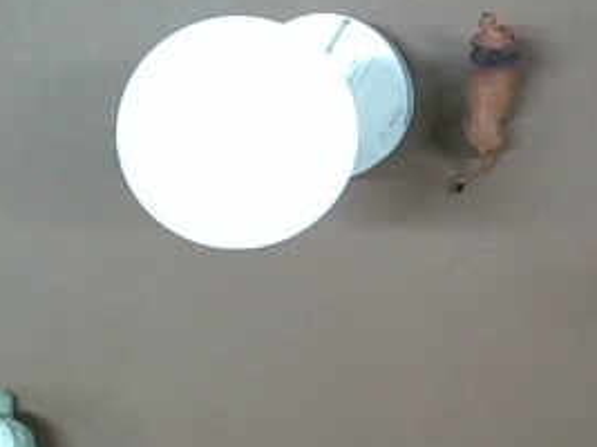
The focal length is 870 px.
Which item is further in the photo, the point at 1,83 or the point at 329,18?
the point at 1,83

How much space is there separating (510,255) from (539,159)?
0.248 ft

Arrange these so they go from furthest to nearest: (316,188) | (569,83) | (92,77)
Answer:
1. (92,77)
2. (569,83)
3. (316,188)

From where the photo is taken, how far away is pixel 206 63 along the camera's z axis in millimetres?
439

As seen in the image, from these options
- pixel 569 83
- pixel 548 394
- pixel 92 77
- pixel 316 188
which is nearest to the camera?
pixel 316 188

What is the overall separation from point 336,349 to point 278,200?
0.890 ft

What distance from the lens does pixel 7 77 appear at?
0.707m

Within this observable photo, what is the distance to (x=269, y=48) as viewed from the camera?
1.434 feet

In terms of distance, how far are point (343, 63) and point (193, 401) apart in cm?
29.4

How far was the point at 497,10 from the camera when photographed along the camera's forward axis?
2.000 ft

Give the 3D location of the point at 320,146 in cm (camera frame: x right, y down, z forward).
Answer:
(1.2, -3.8, 43.5)

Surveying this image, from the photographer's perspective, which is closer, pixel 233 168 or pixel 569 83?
pixel 233 168

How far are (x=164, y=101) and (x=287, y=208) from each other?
7.9 cm

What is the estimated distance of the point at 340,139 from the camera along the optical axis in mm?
435

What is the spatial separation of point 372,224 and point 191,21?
7.97 inches

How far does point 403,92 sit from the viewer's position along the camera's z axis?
1.972 ft

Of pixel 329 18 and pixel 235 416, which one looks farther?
pixel 235 416

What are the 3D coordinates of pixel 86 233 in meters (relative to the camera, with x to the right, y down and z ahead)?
(-0.160, 0.007, 0.714)

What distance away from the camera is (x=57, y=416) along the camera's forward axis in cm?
74.6

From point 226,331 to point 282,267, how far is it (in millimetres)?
69

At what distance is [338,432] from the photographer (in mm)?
692

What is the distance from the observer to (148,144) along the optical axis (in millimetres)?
442

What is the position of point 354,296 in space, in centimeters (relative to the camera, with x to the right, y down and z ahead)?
(4.4, 5.5, 67.1)
